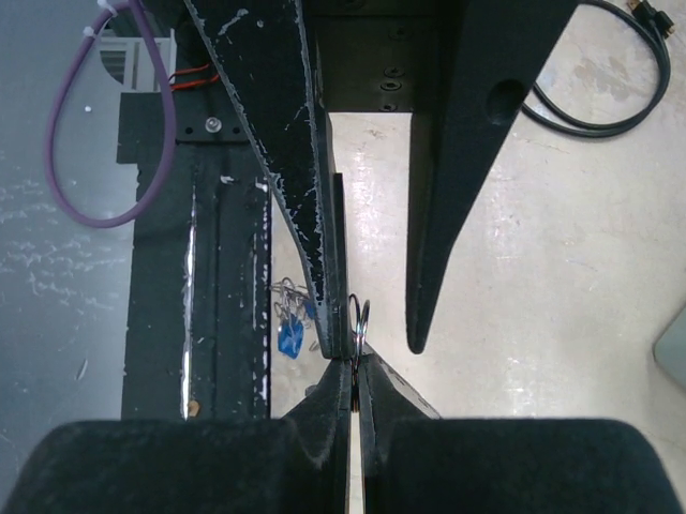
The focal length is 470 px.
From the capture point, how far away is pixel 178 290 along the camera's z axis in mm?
381

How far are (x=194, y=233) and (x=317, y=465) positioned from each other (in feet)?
1.210

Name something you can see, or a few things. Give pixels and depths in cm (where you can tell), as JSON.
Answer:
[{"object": "small metal ring", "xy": [361, 321]}, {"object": "blue tag", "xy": [291, 334], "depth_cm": 38.3}]

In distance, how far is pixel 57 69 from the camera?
0.416 m

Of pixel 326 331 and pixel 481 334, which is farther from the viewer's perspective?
pixel 481 334

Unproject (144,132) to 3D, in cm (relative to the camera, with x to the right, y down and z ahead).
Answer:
(-17.0, -10.7, 40.5)

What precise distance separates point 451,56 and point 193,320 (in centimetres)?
33.5

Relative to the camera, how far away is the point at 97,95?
41.2 cm

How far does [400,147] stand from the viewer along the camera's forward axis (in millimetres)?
417

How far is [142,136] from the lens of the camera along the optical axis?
0.405 m

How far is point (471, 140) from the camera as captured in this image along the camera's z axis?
0.314 feet

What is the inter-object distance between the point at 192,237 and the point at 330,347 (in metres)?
0.288

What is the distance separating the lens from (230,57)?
86 millimetres

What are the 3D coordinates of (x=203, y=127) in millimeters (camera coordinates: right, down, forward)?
(-119, -110, 404)

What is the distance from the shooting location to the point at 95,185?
397 millimetres

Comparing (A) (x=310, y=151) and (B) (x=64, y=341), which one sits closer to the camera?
(A) (x=310, y=151)

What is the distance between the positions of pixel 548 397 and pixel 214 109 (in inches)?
14.68

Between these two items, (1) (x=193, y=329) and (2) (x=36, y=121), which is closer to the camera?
(1) (x=193, y=329)
